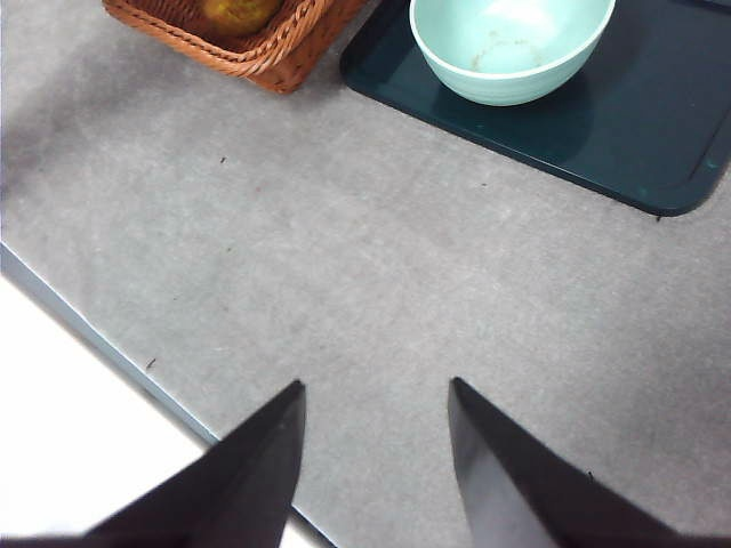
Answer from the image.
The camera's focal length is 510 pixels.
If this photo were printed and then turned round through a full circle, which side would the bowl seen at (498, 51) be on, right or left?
Right.
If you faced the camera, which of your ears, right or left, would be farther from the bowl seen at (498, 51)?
Right.
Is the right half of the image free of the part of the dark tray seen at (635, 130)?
No.
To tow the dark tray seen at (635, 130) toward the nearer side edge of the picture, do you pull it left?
No.
